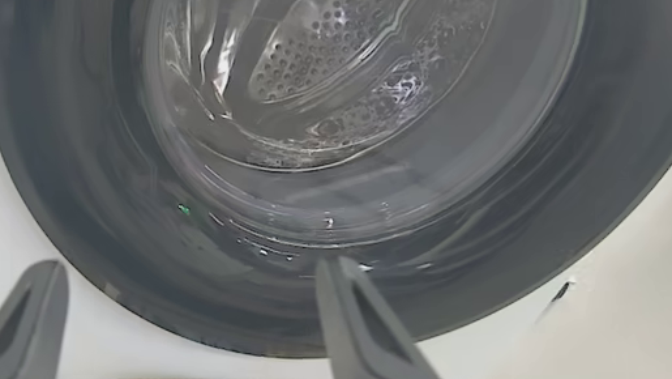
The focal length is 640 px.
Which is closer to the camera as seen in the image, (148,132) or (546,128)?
(148,132)

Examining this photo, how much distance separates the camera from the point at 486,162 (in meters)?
0.54

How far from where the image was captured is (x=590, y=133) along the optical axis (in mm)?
507

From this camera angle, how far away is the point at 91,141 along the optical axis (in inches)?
15.15

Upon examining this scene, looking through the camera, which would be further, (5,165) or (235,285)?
(235,285)

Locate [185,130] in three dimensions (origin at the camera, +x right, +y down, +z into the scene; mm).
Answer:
(-104, -42, 441)

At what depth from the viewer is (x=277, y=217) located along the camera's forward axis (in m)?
0.50

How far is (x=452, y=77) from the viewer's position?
1.696ft

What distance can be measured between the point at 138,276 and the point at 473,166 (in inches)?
10.80

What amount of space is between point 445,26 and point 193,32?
0.19 m

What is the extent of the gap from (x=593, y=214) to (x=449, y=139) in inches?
4.64

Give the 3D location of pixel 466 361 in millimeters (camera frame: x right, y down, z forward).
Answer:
(121, 164, 646)

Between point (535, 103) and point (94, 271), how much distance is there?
13.62 inches

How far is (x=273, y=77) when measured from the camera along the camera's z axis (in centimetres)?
46.9

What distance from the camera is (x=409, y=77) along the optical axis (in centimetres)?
51.0

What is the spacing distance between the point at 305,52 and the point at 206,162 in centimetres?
10.6

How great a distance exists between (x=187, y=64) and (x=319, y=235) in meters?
0.18

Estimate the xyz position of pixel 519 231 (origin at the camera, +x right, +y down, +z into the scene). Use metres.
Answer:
(0.138, 0.033, 0.533)

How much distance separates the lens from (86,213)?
0.40 m

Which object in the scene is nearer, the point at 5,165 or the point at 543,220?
the point at 5,165

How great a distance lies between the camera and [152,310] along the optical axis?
45.4cm
